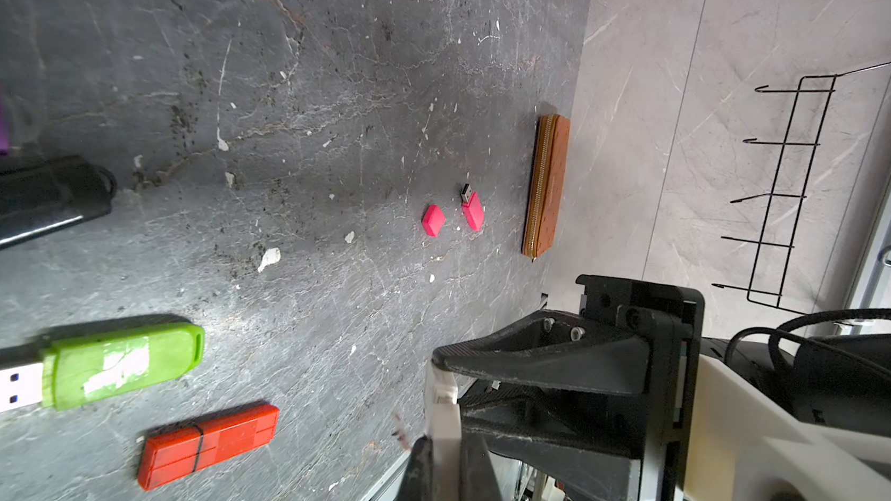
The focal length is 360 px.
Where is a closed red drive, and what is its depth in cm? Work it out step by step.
Pixel: (207, 444)
Edge pixels: (199, 422), (215, 463)
Apparent span = √((215 − 199)² + (463 − 422)²) = 44 px
True span ≈ 1.9 cm
Depth = focal length × true span ÷ apparent span = 360 × 1.9 ÷ 44 = 15.5 cm
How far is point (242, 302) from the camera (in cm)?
16.0
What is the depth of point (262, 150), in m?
0.15
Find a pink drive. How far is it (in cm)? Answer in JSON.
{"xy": [473, 209], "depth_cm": 34.4}
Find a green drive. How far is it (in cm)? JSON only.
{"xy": [116, 363], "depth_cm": 11.6}
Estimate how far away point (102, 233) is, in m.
0.11
